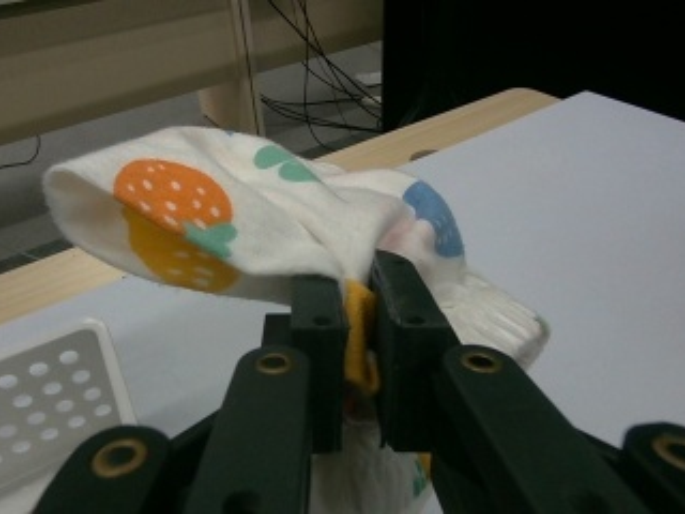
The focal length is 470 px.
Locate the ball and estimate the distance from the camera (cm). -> This photo doesn't show any ball.
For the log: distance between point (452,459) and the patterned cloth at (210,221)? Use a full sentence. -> Going straight from point (452,459) to the patterned cloth at (210,221) covers 6.3 centimeters.
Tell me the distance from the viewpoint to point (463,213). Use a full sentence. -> The depth of point (463,213) is 44.4 centimeters.
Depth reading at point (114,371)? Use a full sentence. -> The range from the camera to point (114,371) is 20.5 centimeters.
